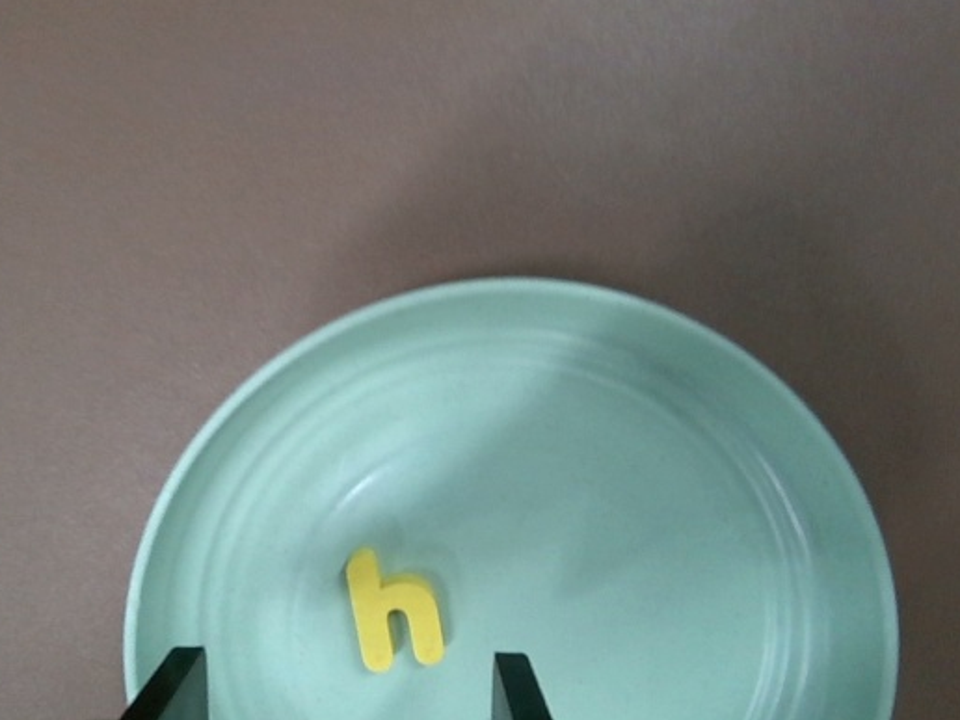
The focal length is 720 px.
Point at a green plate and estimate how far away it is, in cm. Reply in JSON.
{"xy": [618, 503], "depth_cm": 20.2}
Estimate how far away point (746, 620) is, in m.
0.203
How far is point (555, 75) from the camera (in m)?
0.194
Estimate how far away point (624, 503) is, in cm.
20.2
